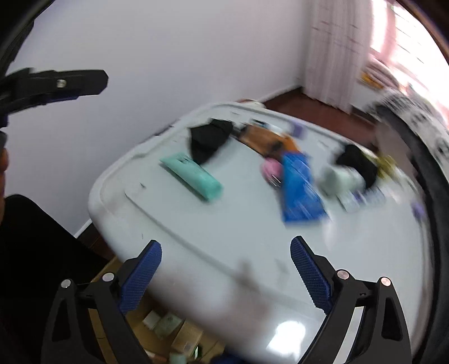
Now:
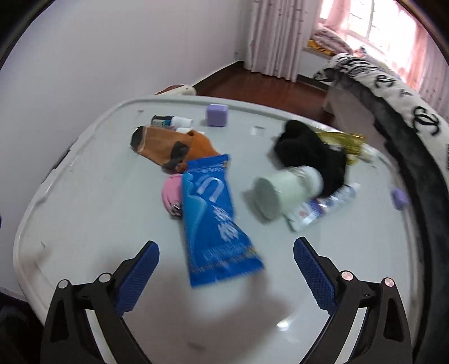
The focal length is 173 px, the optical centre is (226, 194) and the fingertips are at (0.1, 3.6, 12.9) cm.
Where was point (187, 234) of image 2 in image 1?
[286, 190]
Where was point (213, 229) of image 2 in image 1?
[302, 189]
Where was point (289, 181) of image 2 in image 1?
[345, 174]
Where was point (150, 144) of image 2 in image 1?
[253, 137]
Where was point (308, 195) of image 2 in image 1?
[355, 186]
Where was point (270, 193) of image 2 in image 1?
[333, 178]
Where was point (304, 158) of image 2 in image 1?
[353, 165]
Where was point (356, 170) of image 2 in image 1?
[387, 183]
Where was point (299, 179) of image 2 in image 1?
[350, 175]
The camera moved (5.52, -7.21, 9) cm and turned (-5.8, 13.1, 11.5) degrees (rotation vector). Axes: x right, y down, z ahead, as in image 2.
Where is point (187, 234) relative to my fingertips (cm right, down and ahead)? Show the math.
Same point in image 1: (286, 190)
Lens distortion: small
With the camera's turn undone = (286, 190) rotated by (5.8, -13.1, -11.5) degrees = (241, 165)
Shift in y = 165 - 234 = -69 px
Pixels from centre = 165 - 194 = -29 px
Depth = (focal length * move down - pixels from centre * move ahead) / shift = (173 * (-7.21) - (-29) * 9) / (-69) = (-1247.33 - (-261)) / (-69) = -986.33 / (-69) = 14.3 cm
Right of the camera ~ -3.3 cm
Down from the camera ~ 3.5 cm
Offset = (right, down, depth) - fingertips = (-3.3, 3.5, 14.3) - (0.1, 3.6, 12.9) = (-3.4, -0.1, 1.4) cm
Between the fingers? maybe
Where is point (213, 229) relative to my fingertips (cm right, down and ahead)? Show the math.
Same point in image 1: (302, 189)
Lens distortion: small
With the camera's turn undone = (302, 189) rotated by (5.8, -13.1, -11.5) degrees = (255, 162)
Shift in y = 162 - 229 = -67 px
Pixels from centre = 162 - 194 = -32 px
Depth = (focal length * move down - pixels from centre * move ahead) / shift = (173 * (-7.21) - (-32) * 9) / (-67) = (-1247.33 - (-288)) / (-67) = -959.33 / (-67) = 14.3 cm
Right of the camera = (x - centre x) * depth / focal length = (213 - 226) * 14.3 / 173 = -1.1 cm
Down from the camera = (y - centre y) * depth / focal length = (229 - 194) * 14.3 / 173 = 2.9 cm
Offset = (right, down, depth) - fingertips = (-1.1, 2.9, 14.3) - (0.1, 3.6, 12.9) = (-1.2, -0.7, 1.4) cm
Between the fingers? no
